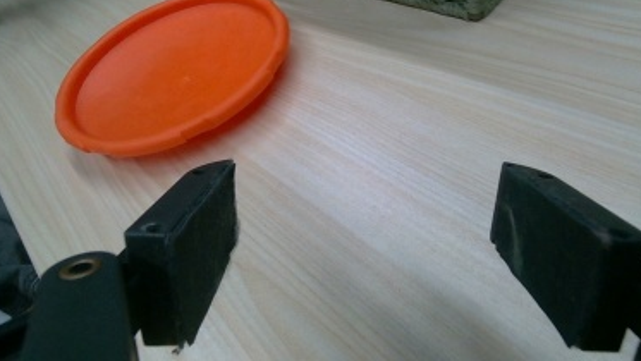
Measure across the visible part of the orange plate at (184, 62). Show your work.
Real span ~ 14.6 cm
Opposite edges: (59, 128), (284, 16)
Span in the image = sqrt((284 - 59)**2 + (128 - 16)**2) = 251 px
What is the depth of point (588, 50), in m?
0.182
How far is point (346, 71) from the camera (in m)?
0.216
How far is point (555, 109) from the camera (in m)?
0.165
